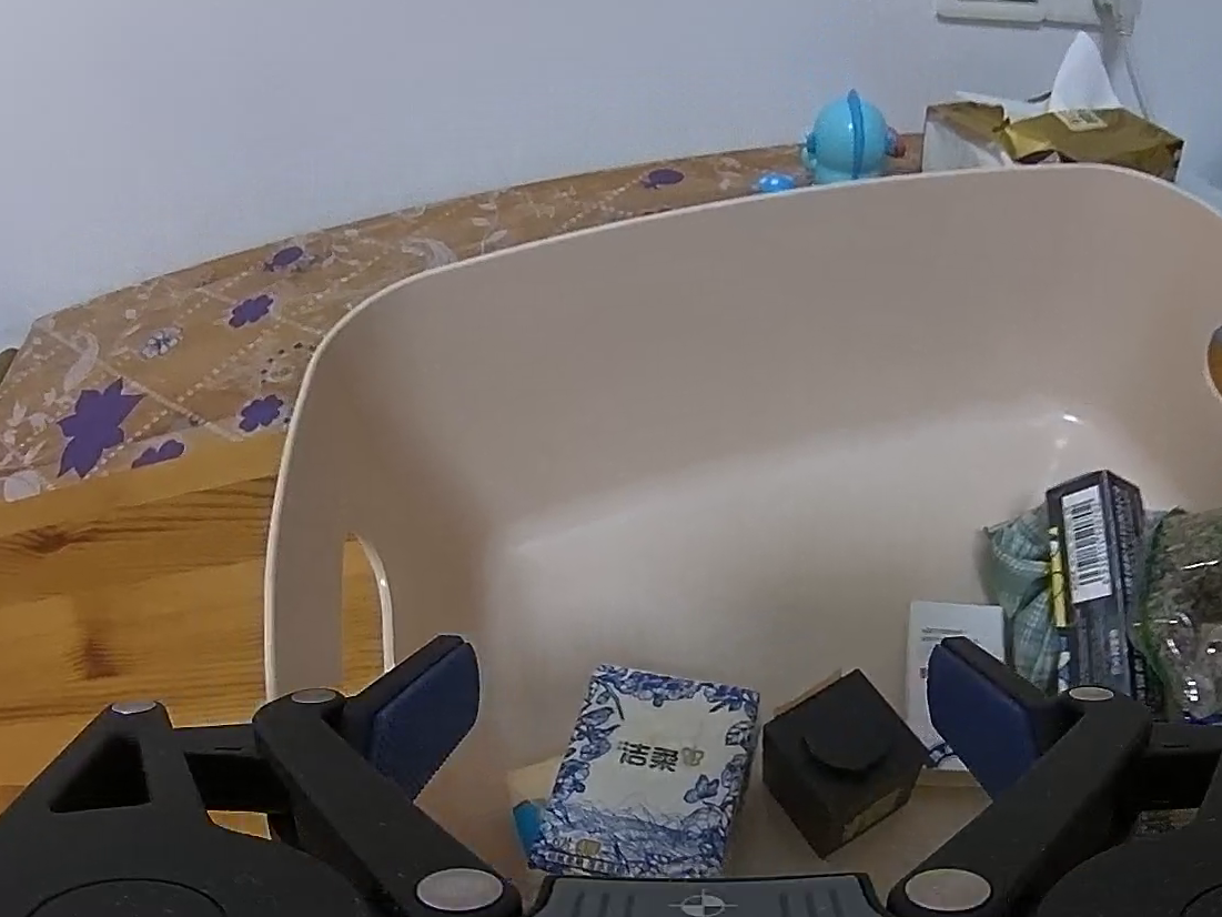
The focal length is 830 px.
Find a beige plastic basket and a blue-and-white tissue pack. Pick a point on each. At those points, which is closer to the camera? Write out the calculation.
Beige plastic basket: pixel (692, 442), depth ≈ 30.0 cm
Blue-and-white tissue pack: pixel (654, 768), depth ≈ 19.8 cm
Depths: 19.8 < 30.0
Closer: blue-and-white tissue pack
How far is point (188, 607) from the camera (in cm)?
28.8
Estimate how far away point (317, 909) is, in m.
0.054
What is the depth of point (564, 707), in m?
0.259
